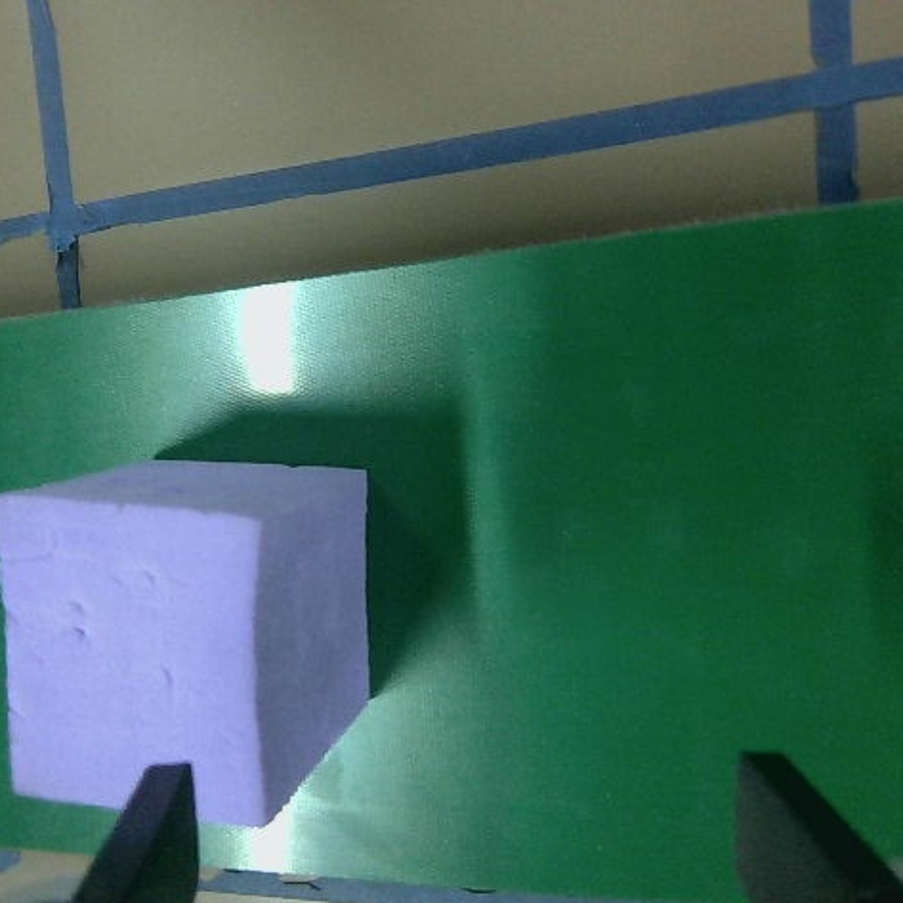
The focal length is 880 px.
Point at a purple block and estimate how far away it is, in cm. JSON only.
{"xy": [184, 596], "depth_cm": 17.1}
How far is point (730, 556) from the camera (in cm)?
18.7
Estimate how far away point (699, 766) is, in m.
0.194
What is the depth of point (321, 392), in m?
0.210
